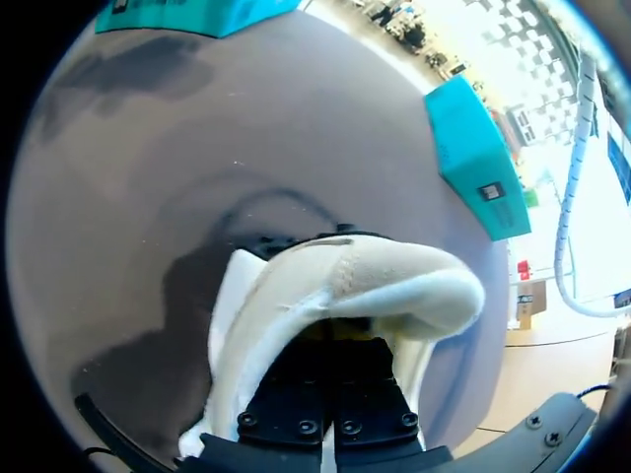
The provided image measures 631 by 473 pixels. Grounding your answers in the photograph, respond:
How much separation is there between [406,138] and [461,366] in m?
0.410

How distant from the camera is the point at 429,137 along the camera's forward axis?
13.42 inches

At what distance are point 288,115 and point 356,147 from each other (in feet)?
0.268

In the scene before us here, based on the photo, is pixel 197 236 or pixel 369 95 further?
pixel 369 95

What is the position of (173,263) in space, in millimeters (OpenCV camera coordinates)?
(-98, 13, 103)

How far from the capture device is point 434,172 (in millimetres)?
310

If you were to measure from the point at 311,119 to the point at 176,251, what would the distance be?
0.560 feet

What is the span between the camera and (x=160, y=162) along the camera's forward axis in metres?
0.103

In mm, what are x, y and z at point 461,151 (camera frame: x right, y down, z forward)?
(232, -160, 285)

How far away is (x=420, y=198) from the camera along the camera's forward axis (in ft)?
0.858

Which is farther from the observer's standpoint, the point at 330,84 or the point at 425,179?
the point at 425,179

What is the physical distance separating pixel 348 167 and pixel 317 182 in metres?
0.044

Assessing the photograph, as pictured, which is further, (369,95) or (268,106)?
(369,95)

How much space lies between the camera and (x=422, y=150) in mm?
305

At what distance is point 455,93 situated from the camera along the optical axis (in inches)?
12.32

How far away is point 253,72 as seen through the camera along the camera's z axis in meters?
0.156

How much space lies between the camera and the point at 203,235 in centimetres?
11.7
